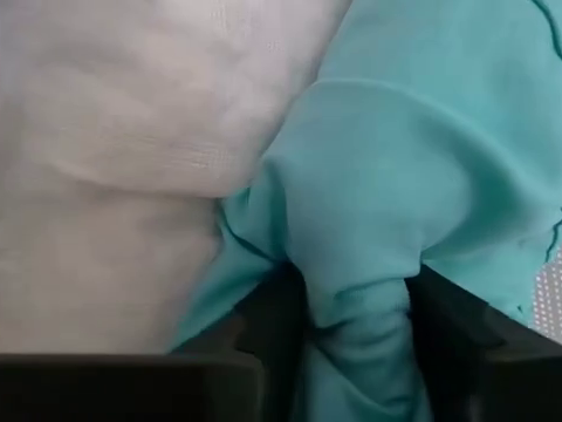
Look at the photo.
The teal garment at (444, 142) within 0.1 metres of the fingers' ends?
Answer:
Yes.
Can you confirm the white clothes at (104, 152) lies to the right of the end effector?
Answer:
No.
